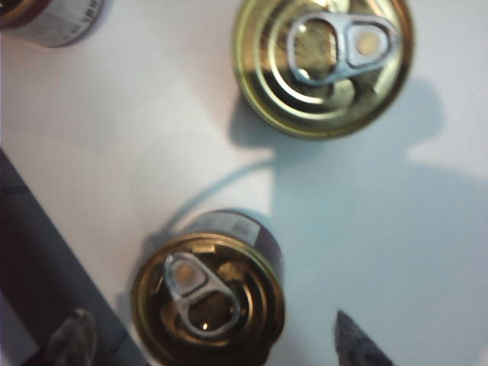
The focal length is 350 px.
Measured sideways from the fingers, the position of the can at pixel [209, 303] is 0.5 cm to the left.
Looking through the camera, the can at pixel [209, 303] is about 11.7 cm away.
